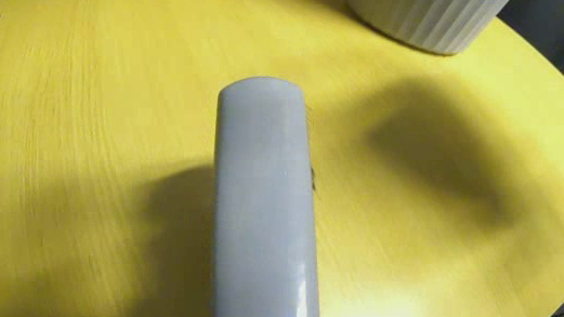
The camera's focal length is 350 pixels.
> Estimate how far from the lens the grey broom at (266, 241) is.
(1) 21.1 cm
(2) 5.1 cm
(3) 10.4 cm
(3) 10.4 cm
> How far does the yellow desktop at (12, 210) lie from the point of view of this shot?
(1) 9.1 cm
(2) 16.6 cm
(2) 16.6 cm
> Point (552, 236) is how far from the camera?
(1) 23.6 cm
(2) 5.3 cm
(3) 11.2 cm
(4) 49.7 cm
(1) 23.6 cm
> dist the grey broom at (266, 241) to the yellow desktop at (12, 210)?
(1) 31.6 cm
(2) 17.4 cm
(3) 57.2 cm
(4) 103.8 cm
(2) 17.4 cm
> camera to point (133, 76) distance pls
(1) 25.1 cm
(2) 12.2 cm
(1) 25.1 cm
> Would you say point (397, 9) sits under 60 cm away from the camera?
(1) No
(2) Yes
(2) Yes
